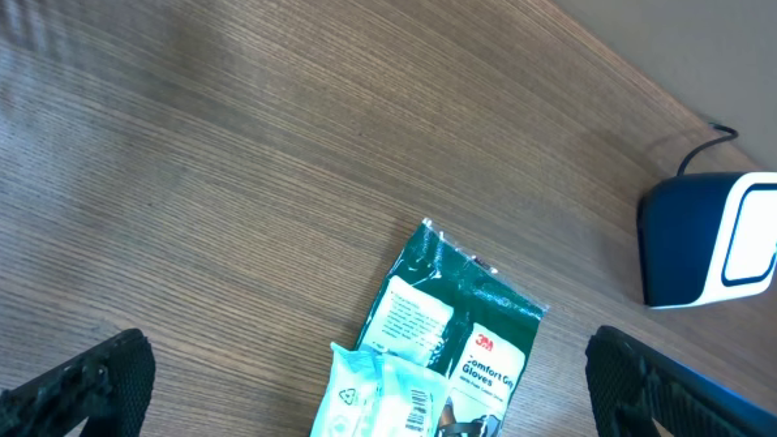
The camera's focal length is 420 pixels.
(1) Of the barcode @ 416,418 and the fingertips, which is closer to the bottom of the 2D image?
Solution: The barcode @ 416,418
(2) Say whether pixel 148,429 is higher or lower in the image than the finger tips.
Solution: Lower
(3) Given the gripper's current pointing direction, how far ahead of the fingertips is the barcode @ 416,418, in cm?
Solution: Roughly 10.3 centimeters
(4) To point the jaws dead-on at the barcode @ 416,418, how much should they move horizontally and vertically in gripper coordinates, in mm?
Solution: Right by 28 millimeters and down by 158 millimeters
